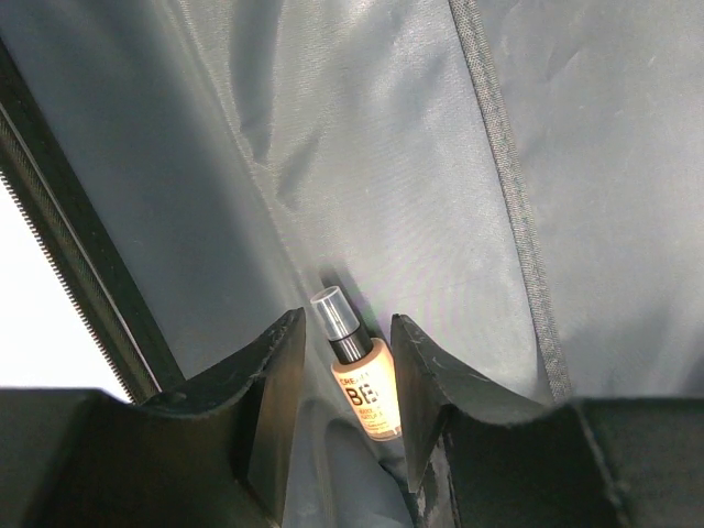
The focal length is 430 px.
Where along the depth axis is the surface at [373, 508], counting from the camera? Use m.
About 0.250m.

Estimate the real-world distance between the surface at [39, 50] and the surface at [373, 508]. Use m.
About 0.280m.

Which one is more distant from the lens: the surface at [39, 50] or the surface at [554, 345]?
The surface at [554, 345].

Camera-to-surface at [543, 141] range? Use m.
About 0.217m.

